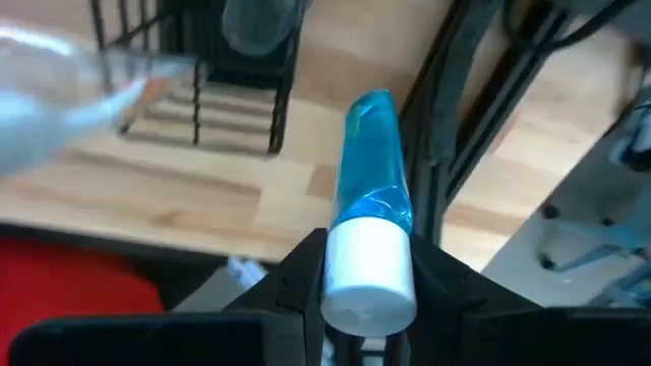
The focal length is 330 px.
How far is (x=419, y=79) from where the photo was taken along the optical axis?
23.5cm

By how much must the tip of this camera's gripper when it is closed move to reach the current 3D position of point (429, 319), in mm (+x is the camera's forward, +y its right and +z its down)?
(-37, 11, 12)

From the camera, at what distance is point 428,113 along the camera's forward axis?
0.702 ft

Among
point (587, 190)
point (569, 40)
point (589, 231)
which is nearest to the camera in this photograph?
point (569, 40)

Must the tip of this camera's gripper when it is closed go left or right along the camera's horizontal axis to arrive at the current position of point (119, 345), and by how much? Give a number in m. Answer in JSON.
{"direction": "left", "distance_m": 0.033}

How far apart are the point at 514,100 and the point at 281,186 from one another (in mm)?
193

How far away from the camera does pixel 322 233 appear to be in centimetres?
9.9

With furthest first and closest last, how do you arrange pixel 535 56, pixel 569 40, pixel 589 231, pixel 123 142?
pixel 589 231 → pixel 123 142 → pixel 535 56 → pixel 569 40

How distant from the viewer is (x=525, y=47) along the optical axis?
0.21 metres

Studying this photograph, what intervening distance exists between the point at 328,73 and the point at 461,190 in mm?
170

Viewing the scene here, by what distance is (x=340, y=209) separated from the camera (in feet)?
0.31

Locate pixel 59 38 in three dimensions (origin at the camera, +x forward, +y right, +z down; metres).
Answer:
(0.204, -0.171, -0.090)

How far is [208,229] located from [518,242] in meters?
1.71

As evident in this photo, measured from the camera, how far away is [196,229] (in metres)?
0.31

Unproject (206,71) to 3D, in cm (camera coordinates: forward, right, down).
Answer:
(22.2, -8.5, -7.5)

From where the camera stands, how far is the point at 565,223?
5.157 feet

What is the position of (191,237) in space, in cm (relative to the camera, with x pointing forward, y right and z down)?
(31.5, -13.5, 5.3)

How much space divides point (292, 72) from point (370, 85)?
5.7cm

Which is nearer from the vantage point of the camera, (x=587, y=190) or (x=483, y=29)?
(x=483, y=29)

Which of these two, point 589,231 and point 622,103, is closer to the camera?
point 622,103

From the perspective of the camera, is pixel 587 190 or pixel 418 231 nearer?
pixel 418 231

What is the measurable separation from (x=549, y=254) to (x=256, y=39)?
1982 millimetres

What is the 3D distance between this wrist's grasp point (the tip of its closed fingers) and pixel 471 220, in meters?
0.26

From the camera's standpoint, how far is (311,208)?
0.986ft

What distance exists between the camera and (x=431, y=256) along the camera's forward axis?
0.266 ft

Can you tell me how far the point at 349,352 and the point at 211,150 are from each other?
0.667ft

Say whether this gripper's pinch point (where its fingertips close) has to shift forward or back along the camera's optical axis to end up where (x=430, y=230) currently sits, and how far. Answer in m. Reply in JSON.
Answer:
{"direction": "forward", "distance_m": 0.093}
